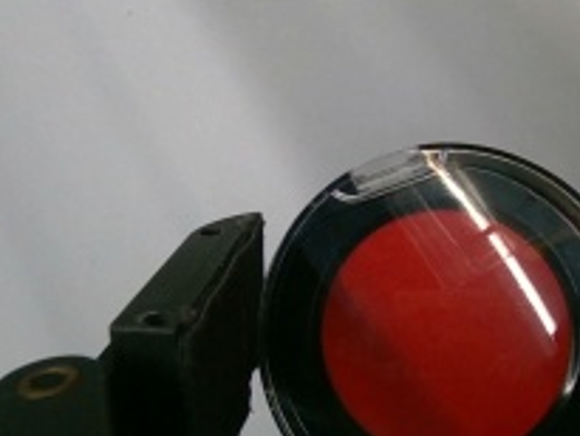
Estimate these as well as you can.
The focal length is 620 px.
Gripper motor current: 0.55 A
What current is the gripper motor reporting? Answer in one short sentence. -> The gripper motor is reporting a current of 0.55 A.
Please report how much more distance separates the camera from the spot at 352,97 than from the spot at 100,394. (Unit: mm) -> 132 mm
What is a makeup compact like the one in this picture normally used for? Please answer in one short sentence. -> It is normally used to hold pressed makeup, such as blush, that is applied to the face.
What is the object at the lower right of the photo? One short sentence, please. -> It is a round black compact with a clear lid and red contents.
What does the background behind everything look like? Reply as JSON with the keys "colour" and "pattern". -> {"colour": "light grey", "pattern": "plain with soft shadows"}
